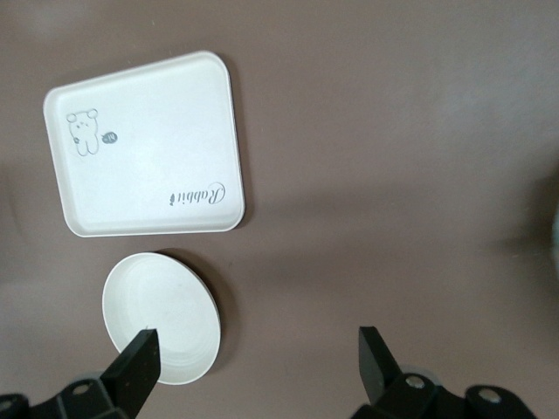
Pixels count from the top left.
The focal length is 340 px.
Relative to where the hand is now, is the plate at pixel column 162, row 317 left or right? -> Left.
What's the distance from the claw tips to the tray at pixel column 149, row 144, in cm? -> Approx. 36.8cm.
